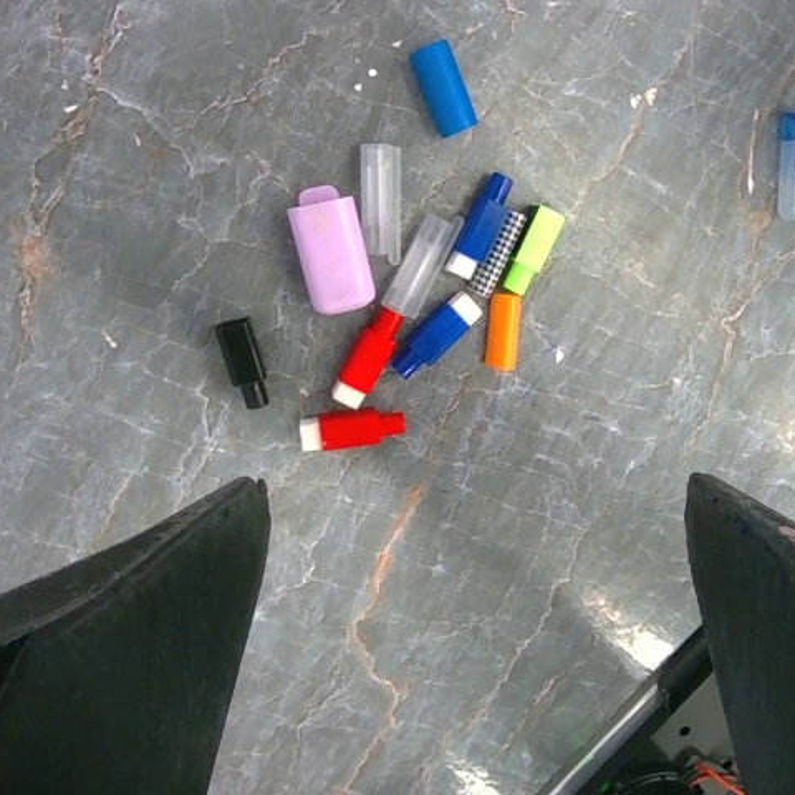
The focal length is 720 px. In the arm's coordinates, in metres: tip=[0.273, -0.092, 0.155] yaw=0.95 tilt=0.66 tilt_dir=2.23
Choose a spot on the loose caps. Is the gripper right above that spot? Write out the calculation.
Loose caps: pixel (421, 269)
Where the gripper would land: (401, 361)
Gap right in the picture ≈ 0.009 m
Gap up in the picture ≈ 0.035 m
Picture right, in the arm's axes = (cos(yaw), sin(yaw)) = (cos(0.95), sin(0.95)) = (0.582, 0.813)
Picture up, in the arm's axes = (-sin(yaw), cos(yaw)) = (-0.813, 0.582)
Move = gap right × picture right + gap up × picture up = 0.009 × (0.582, 0.813) + 0.035 × (-0.813, 0.582) = (-0.023, 0.028) m
New position = tip + move = (0.273, -0.092) + (-0.023, 0.028) = (0.250, -0.064) m
Distance to move = √((-0.023)² + 0.028²) = 0.036 m
Lined up (within 0.02 m)? 0.036 ≥ 0.02, so no
